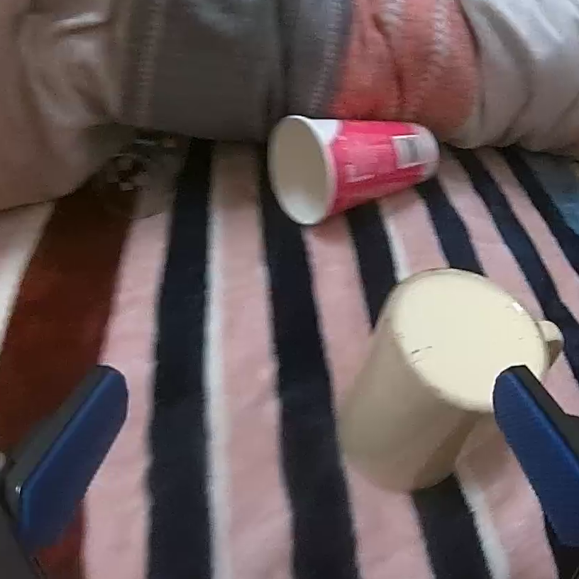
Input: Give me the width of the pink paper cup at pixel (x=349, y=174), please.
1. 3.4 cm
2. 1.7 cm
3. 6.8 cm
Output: 3
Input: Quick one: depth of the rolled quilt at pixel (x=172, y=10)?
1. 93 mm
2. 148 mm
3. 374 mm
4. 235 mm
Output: 4
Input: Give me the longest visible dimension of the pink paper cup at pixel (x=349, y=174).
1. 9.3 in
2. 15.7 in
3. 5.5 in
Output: 3
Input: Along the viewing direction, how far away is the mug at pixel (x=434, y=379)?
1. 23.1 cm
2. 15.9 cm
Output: 2
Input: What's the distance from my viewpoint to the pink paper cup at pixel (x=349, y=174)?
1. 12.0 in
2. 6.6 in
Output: 1
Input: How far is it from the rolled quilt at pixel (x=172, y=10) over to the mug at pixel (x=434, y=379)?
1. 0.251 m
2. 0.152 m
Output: 1
